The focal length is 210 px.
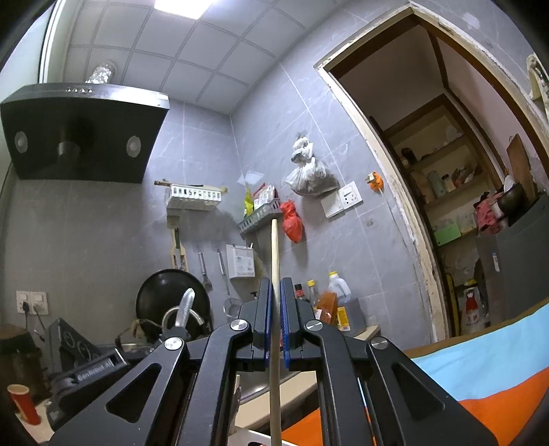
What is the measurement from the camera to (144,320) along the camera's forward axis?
1.604 feet

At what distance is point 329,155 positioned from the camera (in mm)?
832

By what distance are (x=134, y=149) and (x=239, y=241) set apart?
2.236ft

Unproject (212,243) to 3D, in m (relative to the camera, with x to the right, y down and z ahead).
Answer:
(-0.287, 0.065, 0.976)

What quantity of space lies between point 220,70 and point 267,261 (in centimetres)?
125.0

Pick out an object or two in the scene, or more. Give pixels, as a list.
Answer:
- pale wooden chopstick (275, 274)

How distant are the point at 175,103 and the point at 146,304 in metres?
1.268

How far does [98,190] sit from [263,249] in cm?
88.3

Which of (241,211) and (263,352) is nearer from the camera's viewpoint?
(263,352)

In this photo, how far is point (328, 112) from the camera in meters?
0.827

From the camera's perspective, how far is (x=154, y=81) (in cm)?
95.8

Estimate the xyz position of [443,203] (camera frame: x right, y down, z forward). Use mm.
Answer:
(1532, -230, 1418)

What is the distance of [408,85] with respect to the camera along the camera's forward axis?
132.3cm

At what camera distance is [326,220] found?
845 millimetres

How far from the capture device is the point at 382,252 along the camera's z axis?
670 mm

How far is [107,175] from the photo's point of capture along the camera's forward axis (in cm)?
69.0

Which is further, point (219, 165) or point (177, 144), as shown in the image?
point (219, 165)

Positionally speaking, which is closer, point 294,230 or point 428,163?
point 294,230
